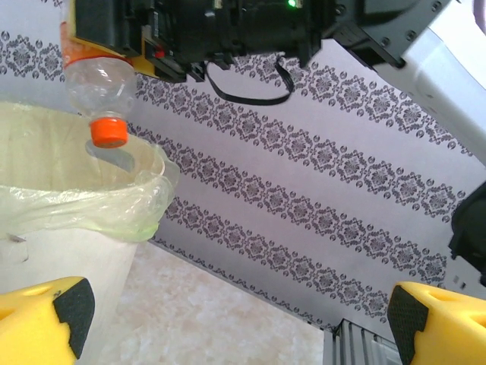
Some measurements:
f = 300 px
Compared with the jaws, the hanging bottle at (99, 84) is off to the left.
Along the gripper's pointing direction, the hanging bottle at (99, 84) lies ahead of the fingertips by 193 millimeters.
